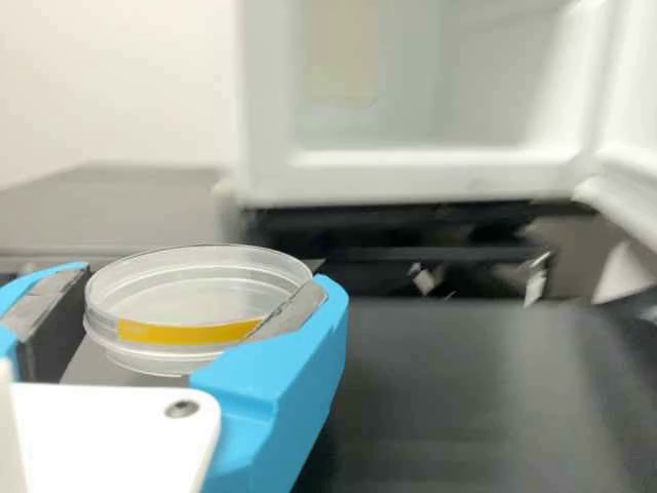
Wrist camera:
<question>Can you tell how far the surface at x=341, y=52 is from the camera? No need to be exact.</question>
<answer>About 585 millimeters</answer>
<question>Can you tell how far the surface at x=377, y=190 is from the camera? No need to be exact.</question>
<answer>About 385 millimeters</answer>
<question>Can you tell how far the surface at x=607, y=147 is from the camera? No need to be exact.</question>
<answer>About 405 millimeters</answer>
<question>Can you tell how far the surface at x=459, y=35 is from the camera? No need to be exact.</question>
<answer>About 583 millimeters</answer>
